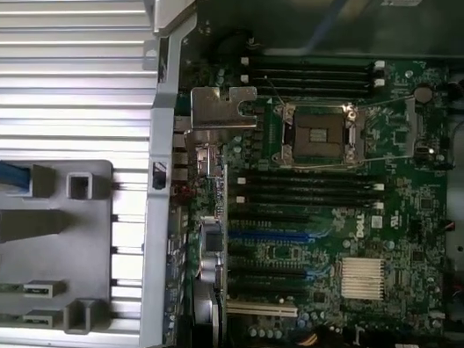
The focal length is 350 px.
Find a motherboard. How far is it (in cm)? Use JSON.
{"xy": [337, 227], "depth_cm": 38.3}
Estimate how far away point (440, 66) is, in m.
0.38
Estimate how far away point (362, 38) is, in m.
0.35
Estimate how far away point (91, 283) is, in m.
0.41
